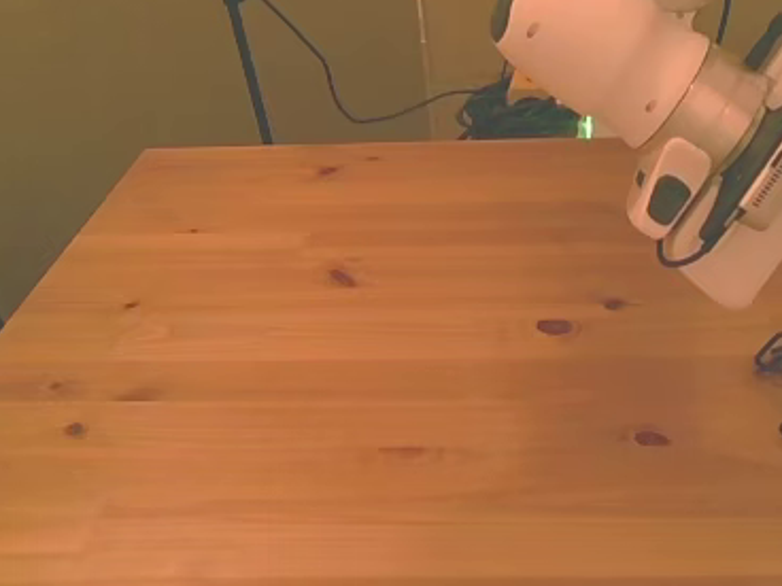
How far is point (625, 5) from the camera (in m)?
0.518
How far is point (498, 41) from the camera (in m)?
0.544
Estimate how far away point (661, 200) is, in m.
0.541
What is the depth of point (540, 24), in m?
0.513
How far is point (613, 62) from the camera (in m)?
0.514
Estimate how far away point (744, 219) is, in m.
0.557
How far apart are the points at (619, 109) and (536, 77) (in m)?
0.057
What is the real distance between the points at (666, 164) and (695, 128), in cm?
3.0
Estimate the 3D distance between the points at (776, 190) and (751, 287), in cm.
6.8
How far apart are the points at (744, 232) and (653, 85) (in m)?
0.121
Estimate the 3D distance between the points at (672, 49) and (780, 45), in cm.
8.2
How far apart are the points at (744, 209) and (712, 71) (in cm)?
9.8
